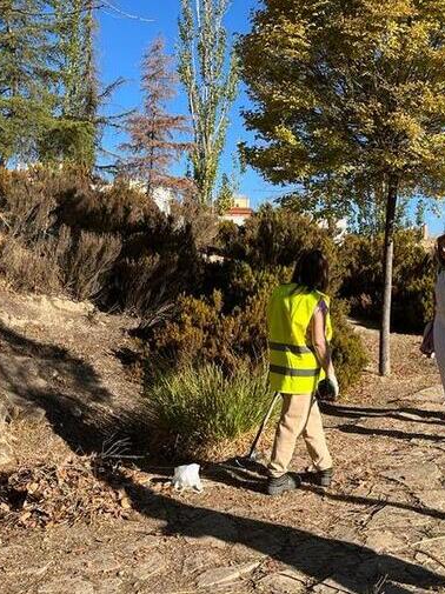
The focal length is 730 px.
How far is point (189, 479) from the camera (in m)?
4.930
